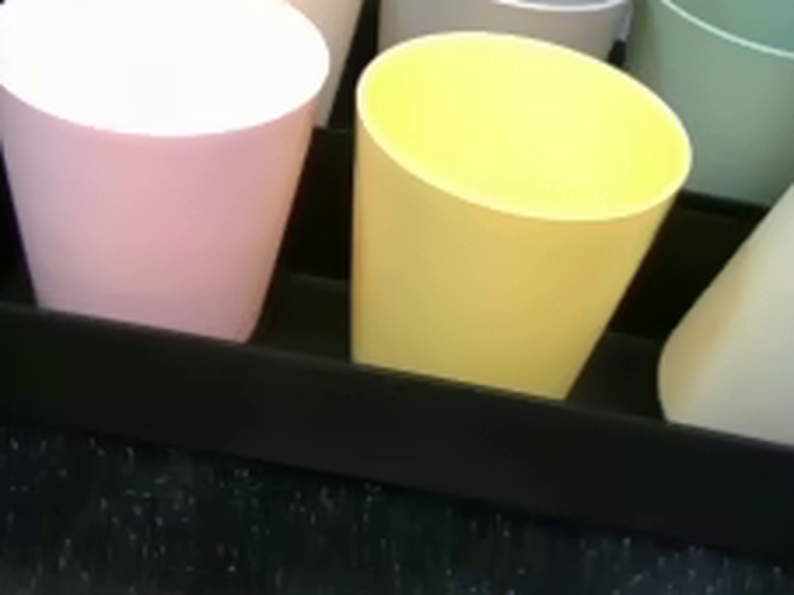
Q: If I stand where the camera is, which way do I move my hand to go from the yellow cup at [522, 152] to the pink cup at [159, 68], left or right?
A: Left
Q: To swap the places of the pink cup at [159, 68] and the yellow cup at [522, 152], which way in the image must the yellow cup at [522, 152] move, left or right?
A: Left
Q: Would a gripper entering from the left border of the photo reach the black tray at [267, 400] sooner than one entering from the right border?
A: Yes
